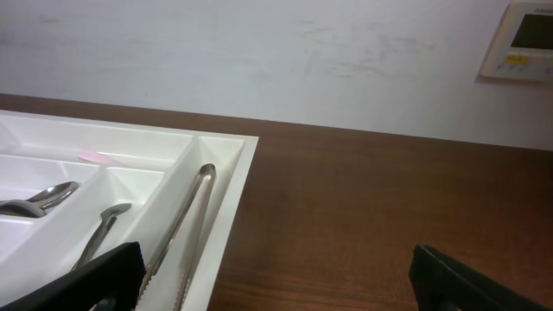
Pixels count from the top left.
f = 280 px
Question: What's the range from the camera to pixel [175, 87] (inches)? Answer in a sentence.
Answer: It's 24.0 inches away.

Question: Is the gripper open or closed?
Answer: It is open.

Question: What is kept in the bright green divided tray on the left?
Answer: The divided tray on the left is white, not green, and it holds metal utensils such as spoons and tongs.

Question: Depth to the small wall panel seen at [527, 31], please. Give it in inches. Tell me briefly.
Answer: 18.9 inches from the camera.

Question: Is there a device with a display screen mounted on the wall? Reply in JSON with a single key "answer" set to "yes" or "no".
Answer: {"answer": "yes"}

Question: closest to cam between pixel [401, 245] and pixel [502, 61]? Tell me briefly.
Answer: Closer: pixel [401, 245]

